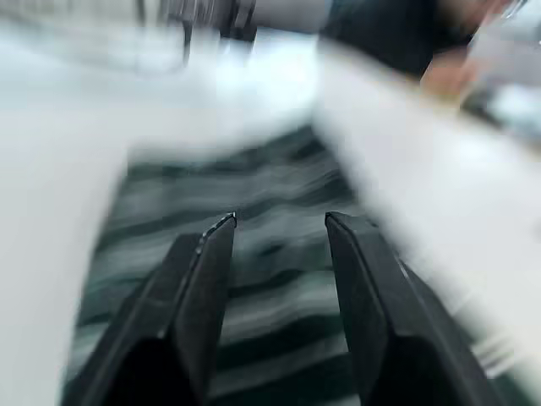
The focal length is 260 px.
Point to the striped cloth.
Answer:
[270, 288]

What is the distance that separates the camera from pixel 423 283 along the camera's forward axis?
6.0 centimetres

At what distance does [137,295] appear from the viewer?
5.8cm

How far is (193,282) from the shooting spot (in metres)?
0.06

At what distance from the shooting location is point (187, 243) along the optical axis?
0.234 ft

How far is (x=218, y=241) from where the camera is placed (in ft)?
0.27

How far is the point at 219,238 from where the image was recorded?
0.08m

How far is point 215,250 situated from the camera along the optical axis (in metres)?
0.08

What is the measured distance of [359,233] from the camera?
0.07 metres
